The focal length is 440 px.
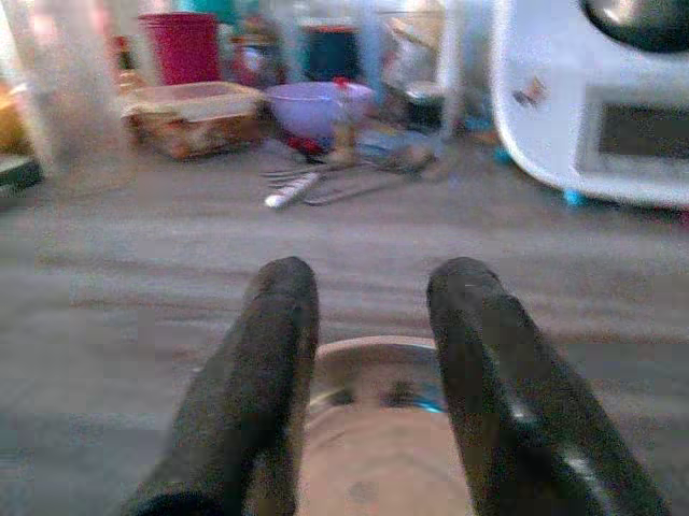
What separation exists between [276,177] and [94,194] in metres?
0.166

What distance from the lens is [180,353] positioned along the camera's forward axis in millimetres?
214

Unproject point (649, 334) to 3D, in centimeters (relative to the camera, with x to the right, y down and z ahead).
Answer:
(15.6, 4.4, 22.0)

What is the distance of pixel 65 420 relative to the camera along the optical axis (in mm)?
177

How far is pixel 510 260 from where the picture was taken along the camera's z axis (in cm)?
28.4

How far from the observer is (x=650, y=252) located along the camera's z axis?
0.289 m

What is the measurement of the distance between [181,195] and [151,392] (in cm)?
24.5

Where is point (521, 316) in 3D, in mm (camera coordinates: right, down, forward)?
(29, 11, 72)

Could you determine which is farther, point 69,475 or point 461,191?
point 461,191

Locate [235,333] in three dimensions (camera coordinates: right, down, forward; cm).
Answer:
(-1.7, 1.3, 6.7)

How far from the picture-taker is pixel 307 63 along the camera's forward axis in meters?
0.633

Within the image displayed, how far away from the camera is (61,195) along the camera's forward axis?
1.289 ft

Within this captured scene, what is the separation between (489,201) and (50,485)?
0.333 meters

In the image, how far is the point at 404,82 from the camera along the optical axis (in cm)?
54.4

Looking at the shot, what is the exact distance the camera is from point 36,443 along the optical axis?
0.553 feet

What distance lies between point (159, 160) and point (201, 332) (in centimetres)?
30.9

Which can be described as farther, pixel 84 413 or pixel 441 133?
pixel 441 133

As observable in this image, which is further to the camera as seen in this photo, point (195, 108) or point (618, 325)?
point (195, 108)

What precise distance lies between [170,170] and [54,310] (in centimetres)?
23.9

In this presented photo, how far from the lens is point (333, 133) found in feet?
1.623

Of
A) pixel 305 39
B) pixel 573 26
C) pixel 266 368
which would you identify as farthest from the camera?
pixel 305 39

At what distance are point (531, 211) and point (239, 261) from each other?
22.9 cm

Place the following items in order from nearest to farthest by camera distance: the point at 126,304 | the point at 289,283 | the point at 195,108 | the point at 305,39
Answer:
1. the point at 289,283
2. the point at 126,304
3. the point at 195,108
4. the point at 305,39
